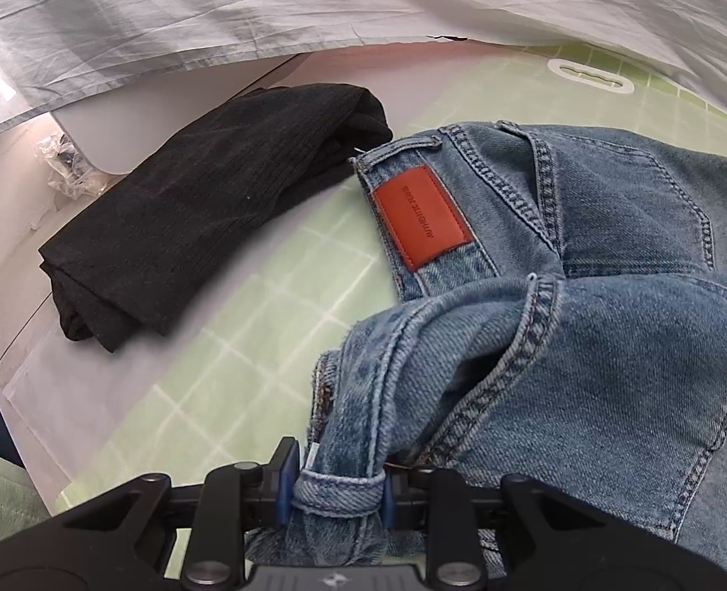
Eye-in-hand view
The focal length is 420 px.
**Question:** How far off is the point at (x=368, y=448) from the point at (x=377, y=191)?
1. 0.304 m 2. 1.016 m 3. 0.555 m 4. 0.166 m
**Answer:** 4

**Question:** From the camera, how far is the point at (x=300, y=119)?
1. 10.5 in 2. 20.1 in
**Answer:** 1

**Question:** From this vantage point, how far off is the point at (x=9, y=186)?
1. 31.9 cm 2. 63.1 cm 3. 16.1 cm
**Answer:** 1

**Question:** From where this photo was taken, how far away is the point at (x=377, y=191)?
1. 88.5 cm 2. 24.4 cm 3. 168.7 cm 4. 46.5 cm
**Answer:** 2

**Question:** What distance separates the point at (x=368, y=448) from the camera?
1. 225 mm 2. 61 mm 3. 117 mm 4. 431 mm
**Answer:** 3

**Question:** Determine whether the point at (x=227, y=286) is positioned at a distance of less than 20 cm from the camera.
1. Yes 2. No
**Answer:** 2

